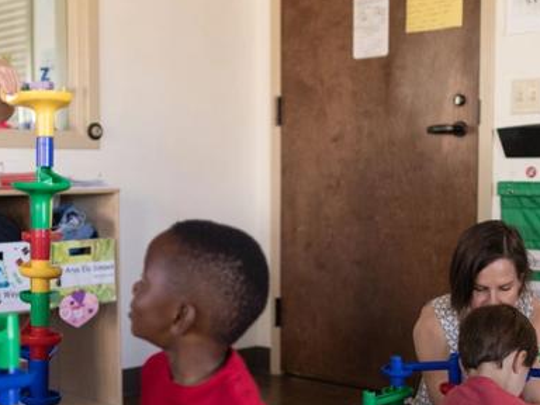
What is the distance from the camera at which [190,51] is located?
4.36 m

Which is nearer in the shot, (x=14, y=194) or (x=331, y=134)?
(x=14, y=194)

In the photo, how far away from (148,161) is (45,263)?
2.37 metres

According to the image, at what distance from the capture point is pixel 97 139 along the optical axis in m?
3.96

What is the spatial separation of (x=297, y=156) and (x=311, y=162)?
9 cm

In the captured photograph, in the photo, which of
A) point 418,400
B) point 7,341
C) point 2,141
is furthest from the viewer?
point 2,141

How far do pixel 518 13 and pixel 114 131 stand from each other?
166 centimetres

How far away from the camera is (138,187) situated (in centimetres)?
414

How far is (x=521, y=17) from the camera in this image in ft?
12.2

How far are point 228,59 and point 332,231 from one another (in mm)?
930

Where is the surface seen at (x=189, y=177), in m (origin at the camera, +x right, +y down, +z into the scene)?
(-0.36, -0.11, 4.34)

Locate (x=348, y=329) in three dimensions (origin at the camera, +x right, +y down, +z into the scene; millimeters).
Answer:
(342, 563, 4283)

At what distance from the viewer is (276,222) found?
4586mm

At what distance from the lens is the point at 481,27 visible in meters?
3.83

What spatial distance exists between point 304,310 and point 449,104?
1169mm

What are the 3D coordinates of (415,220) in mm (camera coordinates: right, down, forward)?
(599, 75, 4052)

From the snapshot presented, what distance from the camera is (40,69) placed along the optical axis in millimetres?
4450

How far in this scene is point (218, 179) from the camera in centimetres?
446

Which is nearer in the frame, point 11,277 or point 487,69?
point 11,277

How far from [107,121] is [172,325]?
279 cm

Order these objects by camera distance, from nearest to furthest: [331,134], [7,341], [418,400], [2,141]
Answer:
[7,341], [418,400], [2,141], [331,134]

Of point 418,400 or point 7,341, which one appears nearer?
point 7,341

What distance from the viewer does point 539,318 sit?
287cm
